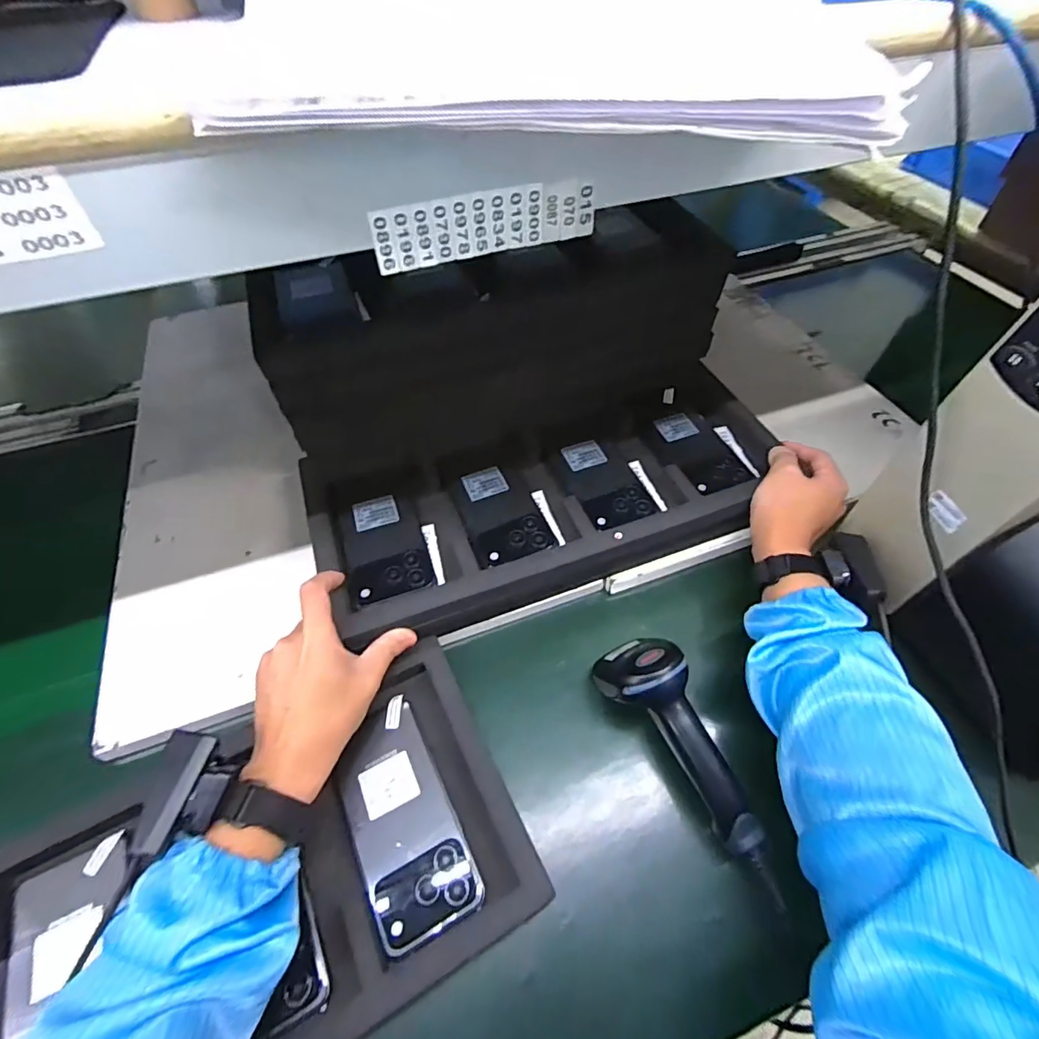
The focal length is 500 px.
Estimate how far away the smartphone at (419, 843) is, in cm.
38.8
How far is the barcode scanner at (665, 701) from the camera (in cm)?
40.5
